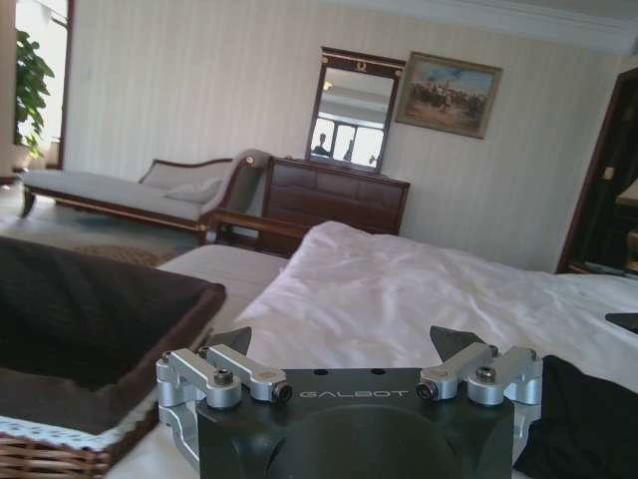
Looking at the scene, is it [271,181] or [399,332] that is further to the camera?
[271,181]

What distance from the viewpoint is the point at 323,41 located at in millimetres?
3414

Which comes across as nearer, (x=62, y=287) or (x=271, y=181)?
(x=62, y=287)

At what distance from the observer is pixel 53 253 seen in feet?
2.084

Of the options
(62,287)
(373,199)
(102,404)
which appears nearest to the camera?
(102,404)

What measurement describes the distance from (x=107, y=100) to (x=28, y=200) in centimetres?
114.4

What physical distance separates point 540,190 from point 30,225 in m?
4.172

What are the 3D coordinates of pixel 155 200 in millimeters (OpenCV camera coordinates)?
(-1262, -338, 2995)

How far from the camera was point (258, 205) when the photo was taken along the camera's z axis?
3.646m

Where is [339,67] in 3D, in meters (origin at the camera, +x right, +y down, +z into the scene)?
(0.164, -1.538, 3.411)

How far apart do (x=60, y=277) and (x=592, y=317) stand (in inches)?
49.33

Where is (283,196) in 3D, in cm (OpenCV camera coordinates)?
(-30.0, -39.2, 320.2)

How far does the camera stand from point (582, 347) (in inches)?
30.16

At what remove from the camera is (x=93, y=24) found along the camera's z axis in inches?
135.75

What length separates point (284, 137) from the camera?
3568mm

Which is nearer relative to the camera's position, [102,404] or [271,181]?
[102,404]

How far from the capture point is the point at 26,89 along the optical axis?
4.252 meters

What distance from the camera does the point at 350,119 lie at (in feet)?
11.455

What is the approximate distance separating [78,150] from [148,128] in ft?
2.288

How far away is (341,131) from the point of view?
11.529 feet

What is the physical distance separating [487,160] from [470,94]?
0.593m

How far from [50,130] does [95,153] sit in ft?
4.297

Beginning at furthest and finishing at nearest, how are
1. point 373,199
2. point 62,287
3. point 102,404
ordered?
point 373,199, point 62,287, point 102,404
